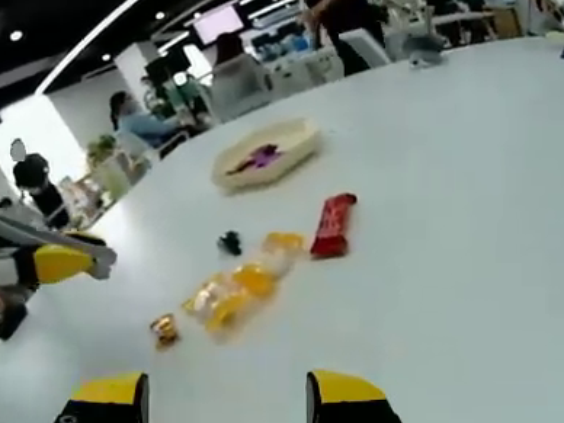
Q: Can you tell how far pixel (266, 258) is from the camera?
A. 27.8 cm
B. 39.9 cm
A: A
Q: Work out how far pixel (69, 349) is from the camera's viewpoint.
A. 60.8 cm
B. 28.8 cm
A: B
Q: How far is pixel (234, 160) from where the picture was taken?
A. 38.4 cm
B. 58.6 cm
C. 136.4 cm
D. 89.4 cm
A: B
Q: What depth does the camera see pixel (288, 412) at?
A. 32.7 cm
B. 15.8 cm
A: B
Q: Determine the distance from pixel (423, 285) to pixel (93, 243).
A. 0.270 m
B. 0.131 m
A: A
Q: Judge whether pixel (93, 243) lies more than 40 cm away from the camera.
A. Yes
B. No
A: B
